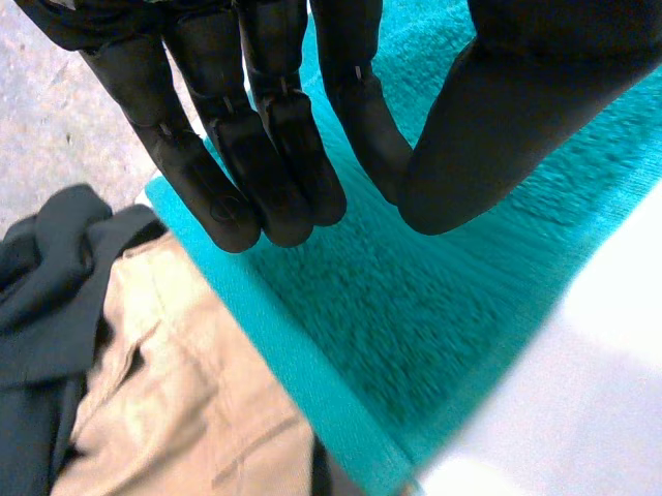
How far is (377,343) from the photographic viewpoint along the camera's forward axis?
0.428ft

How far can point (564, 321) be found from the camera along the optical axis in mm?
110

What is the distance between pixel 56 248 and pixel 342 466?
7.75 inches

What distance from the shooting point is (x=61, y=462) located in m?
0.18

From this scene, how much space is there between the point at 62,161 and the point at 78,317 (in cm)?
35.4

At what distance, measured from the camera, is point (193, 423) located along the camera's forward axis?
158mm

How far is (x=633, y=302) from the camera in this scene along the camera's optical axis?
0.10 meters

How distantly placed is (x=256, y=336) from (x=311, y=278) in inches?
1.16

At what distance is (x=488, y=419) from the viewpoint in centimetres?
10.8

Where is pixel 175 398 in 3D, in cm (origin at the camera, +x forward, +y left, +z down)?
(15.7, 6.1, 5.7)

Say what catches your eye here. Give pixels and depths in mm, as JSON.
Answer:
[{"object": "beige garment", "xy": [177, 393], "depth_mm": 158}, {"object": "towel", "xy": [434, 330], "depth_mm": 125}]

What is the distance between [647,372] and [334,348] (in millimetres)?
84

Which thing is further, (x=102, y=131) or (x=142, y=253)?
(x=102, y=131)

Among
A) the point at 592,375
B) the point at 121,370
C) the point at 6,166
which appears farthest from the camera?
the point at 6,166

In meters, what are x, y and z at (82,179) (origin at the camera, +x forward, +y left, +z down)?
(0.489, 0.303, -0.088)

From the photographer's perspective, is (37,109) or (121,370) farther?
(37,109)

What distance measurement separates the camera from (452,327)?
123 millimetres

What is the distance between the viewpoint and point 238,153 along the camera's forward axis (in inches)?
4.61
